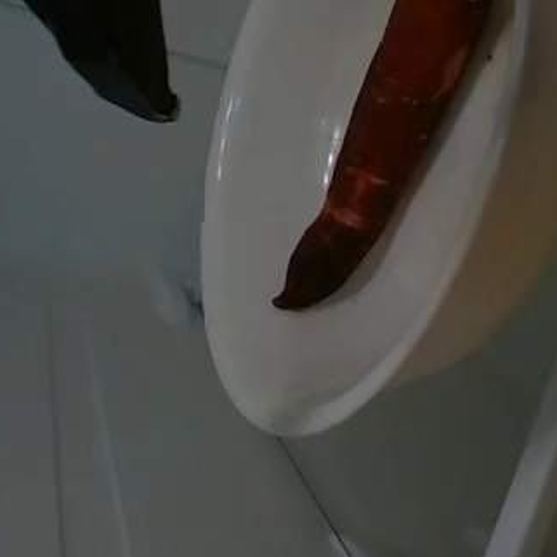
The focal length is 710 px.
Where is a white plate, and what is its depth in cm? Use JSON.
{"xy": [283, 351], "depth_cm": 20.7}
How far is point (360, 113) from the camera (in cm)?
20.1
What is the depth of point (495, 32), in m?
0.176
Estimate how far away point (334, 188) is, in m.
0.209
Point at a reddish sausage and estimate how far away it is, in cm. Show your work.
Pixel: (387, 117)
Endpoints: (357, 98), (436, 130)
Apparent span = sqrt((436 - 357)**2 + (130 - 98)**2) = 85 px
True span ~ 2.4 cm
Distance from the camera = focal length * true span / apparent span = 710 * 2.4 / 85 = 20.0 cm
